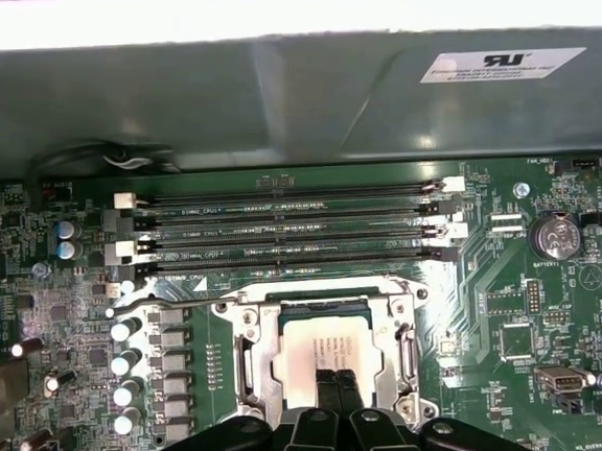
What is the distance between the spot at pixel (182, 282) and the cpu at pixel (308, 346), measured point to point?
Around 65 millimetres.
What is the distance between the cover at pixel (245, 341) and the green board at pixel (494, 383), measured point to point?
Around 120 millimetres.
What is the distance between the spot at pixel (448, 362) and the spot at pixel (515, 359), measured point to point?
Around 33 millimetres.
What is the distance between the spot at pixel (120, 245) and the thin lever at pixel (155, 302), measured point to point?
Around 33 millimetres.
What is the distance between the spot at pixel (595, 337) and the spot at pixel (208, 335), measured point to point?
Around 186 millimetres.
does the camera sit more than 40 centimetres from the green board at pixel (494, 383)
No
